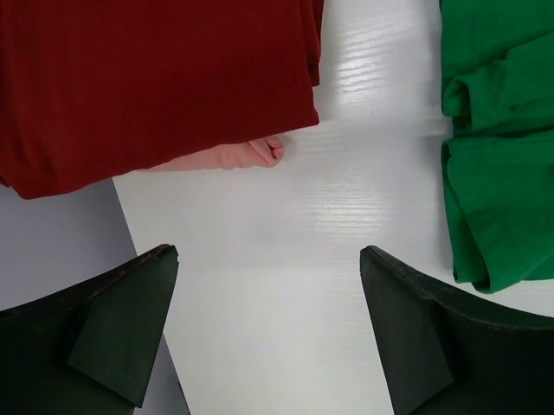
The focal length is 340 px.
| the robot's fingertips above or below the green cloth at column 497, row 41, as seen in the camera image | below |
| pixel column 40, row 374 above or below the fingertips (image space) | below |
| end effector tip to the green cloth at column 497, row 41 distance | 163 mm |
